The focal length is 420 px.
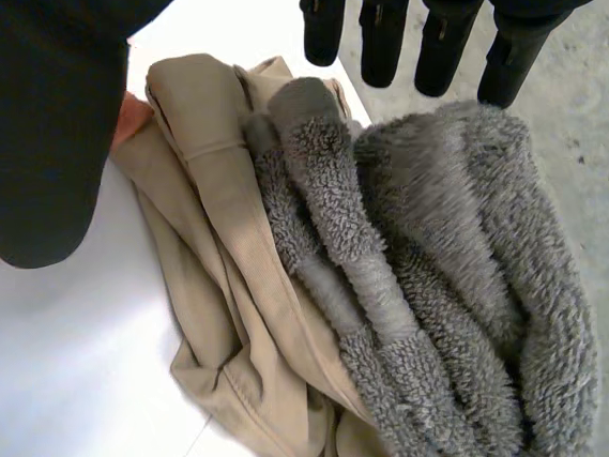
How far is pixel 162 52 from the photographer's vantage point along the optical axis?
0.795 ft

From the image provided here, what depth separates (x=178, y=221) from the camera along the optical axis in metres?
0.18

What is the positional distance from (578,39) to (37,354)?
1.845 ft

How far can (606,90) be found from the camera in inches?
18.57

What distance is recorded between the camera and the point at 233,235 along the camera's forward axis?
165mm

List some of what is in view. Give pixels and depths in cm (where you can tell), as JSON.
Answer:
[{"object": "beige garment", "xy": [232, 300], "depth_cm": 17.6}, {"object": "grey fleece", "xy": [468, 300]}]

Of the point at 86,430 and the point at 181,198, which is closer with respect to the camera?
the point at 86,430

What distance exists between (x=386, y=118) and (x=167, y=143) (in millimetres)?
437

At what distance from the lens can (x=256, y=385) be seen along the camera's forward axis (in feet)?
0.54

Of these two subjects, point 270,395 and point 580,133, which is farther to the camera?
point 580,133

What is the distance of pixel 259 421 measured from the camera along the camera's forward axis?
0.558 ft

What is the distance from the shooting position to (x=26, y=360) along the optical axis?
0.13 m

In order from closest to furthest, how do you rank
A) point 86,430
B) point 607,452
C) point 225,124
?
point 86,430
point 225,124
point 607,452

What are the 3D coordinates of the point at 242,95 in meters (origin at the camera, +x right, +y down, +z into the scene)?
(-0.027, -0.058, 0.184)

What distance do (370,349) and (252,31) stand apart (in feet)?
0.98

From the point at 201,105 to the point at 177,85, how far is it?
1.1cm

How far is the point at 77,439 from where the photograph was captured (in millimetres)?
137

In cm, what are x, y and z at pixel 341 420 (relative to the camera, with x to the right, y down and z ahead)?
(1.6, 8.5, 18.5)
